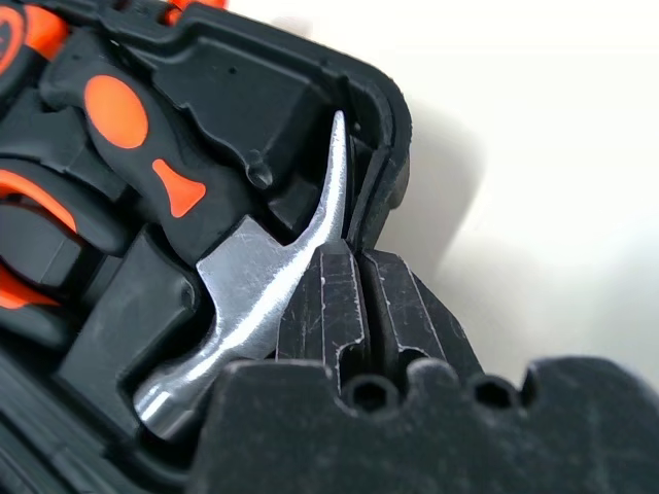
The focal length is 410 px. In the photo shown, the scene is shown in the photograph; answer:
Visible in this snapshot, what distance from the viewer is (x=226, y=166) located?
0.12 m

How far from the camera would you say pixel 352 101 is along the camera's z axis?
117 mm

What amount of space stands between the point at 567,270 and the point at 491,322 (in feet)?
0.10

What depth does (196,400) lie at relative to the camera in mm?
108

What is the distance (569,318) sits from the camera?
0.400ft

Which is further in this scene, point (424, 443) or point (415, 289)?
point (415, 289)

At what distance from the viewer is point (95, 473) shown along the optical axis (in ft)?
0.35

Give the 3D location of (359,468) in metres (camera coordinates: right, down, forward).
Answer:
(0.004, 0.023, 0.042)

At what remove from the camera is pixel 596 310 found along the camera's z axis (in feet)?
0.40

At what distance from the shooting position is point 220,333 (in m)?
0.11

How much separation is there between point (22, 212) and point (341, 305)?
13.9 cm

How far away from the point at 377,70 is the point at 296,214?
0.153 feet

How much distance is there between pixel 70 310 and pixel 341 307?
4.70 inches

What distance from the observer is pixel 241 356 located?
10.7 centimetres

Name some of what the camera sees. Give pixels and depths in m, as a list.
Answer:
- hammer [253,292]: 0.107 m

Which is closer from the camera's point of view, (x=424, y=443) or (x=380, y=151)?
(x=424, y=443)

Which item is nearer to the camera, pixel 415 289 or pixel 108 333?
pixel 415 289

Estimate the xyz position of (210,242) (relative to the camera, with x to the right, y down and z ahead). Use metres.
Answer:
(-0.033, -0.001, 0.117)
